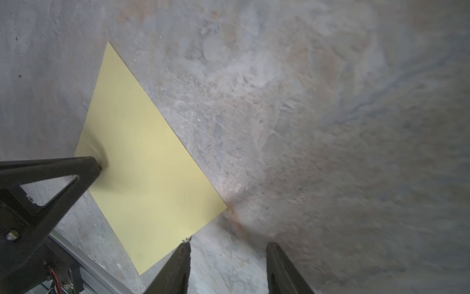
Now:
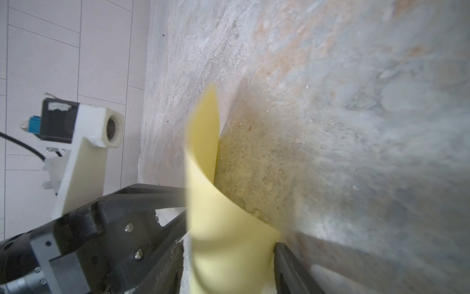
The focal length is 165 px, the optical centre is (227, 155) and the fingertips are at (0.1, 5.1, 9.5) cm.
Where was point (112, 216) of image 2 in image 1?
out of view
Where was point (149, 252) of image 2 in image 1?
[28, 230]
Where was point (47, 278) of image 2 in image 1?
out of view
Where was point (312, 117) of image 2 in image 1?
[168, 66]
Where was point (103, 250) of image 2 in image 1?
out of view
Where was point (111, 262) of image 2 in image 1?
out of view
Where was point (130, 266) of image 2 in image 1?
[1, 249]
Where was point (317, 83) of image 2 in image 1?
[166, 34]
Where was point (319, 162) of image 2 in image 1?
[177, 104]
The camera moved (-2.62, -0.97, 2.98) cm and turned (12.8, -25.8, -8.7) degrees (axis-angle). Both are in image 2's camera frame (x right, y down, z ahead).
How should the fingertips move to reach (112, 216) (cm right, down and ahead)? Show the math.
Match in image 1: out of view, so can't triangulate
Depth ≈ 12.7 cm
Right of the camera ≈ -8.9 cm
Down from the camera ≈ 4.4 cm
Offset = (right, down, depth) - fingertips = (-8.9, 4.4, 12.7) - (0.1, 5.1, 9.5) = (-9.0, -0.7, 3.2) cm
Would the fingertips close on that exact spot? no
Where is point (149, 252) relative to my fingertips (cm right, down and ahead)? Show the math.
Match in image 1: (28, 230)
Lens distortion: small
Without the rotation = (28, 230) rotated by (-12.8, 25.8, 8.7) degrees = (134, 225)
Disparity in y = 225 - 252 = -27 px
Pixels from centre = 225 - 155 = 70 px
Depth = (focal length × move down - pixels from centre × move ahead) / disparity = (165 × (-0.97) - 70 × 2.98) / (-27) = (-160.05 - 208.6) / (-27) = -368.65 / (-27) = 13.7 cm
Right of the camera ≈ -6.5 cm
Down from the camera ≈ 7.5 cm
Offset = (right, down, depth) - fingertips = (-6.5, 7.5, 13.7) - (0.1, 5.1, 9.5) = (-6.6, 2.4, 4.2) cm
Would the fingertips close on that exact spot? no
